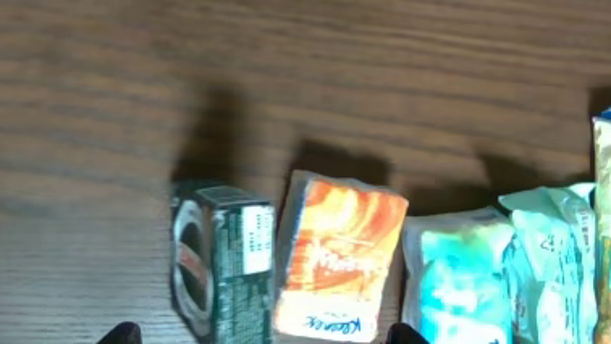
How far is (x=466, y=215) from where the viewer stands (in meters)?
0.27

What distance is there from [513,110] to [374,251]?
111mm

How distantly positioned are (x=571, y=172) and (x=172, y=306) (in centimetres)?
22.5

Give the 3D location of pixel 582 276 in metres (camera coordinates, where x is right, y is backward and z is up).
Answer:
(0.132, -0.264, -0.050)

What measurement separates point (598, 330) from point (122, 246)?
0.25 meters

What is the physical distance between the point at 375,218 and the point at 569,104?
13.5 cm

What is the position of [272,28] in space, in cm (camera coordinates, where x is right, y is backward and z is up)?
(-1.6, -24.3, 6.7)

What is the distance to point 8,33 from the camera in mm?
212

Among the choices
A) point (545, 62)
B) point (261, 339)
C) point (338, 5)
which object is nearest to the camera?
point (261, 339)

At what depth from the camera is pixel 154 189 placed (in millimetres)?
239

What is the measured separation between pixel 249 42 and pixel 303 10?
0.03 meters

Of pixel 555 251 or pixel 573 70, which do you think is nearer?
pixel 555 251

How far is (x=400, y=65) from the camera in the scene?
263 mm

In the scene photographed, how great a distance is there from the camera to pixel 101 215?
0.23 metres

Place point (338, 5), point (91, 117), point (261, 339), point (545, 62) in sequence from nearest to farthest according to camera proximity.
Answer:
1. point (261, 339)
2. point (91, 117)
3. point (338, 5)
4. point (545, 62)

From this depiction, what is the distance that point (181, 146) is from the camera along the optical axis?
239mm

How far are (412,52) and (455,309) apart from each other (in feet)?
0.41

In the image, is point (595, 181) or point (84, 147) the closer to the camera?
point (84, 147)

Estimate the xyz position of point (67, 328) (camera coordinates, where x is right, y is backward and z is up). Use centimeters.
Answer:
(-11.2, -23.6, -7.3)

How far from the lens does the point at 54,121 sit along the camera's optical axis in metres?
0.22

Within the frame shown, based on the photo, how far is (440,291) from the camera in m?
0.25

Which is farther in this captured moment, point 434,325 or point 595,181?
point 595,181

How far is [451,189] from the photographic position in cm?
28.2
